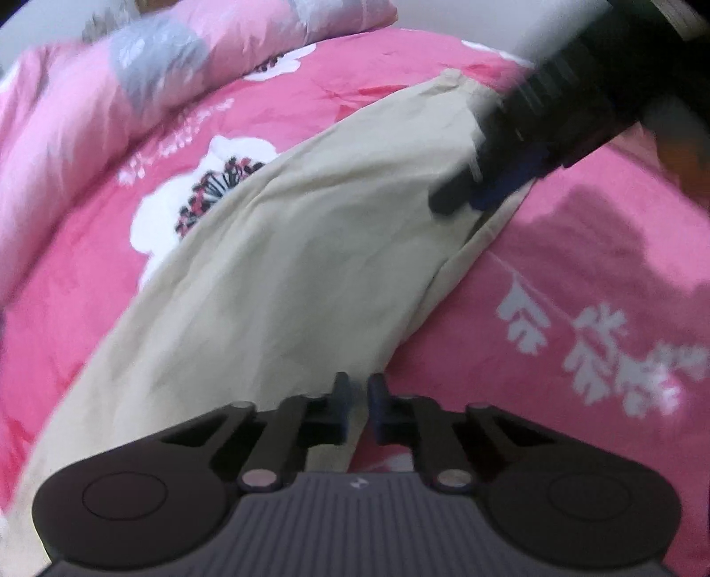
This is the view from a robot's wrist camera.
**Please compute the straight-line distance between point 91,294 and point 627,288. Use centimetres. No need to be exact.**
approximately 47 centimetres

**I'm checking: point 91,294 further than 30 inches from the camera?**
no

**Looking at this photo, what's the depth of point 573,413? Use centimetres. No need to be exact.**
approximately 15 centimetres

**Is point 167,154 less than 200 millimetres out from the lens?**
no

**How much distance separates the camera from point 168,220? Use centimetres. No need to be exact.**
approximately 29 centimetres

